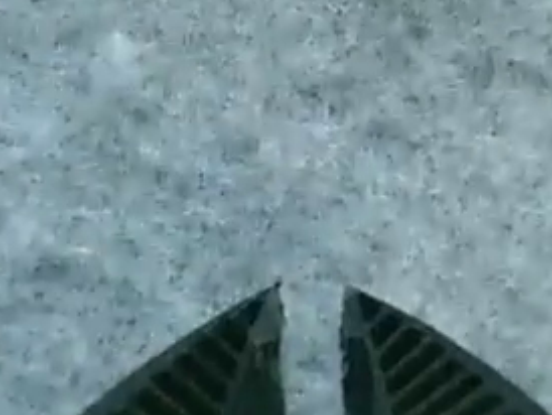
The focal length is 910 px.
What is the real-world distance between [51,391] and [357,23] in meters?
0.07

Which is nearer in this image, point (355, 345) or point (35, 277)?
point (355, 345)

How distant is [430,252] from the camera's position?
132mm

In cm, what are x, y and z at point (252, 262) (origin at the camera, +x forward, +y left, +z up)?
(13.7, 0.3, -0.8)

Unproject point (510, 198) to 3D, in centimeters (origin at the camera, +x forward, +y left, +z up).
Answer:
(13.1, -3.4, 0.1)

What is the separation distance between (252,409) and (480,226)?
1.69 inches

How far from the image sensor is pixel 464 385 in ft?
0.35

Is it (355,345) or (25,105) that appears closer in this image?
(355,345)

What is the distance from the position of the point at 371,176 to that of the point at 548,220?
27mm

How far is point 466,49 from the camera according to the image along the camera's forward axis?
13.3cm

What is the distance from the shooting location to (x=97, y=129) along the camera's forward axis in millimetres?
141

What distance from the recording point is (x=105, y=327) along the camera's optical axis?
0.14m

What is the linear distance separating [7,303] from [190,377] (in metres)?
0.04

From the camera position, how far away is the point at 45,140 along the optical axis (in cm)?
14.2

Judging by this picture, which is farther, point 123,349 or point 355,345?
point 123,349

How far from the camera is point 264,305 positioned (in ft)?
0.41

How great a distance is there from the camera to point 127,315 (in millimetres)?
139

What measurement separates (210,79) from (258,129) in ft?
0.04

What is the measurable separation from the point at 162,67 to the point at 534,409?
75mm

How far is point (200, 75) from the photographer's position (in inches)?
5.47

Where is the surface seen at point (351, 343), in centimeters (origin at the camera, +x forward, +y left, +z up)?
(11.9, -1.0, -1.8)
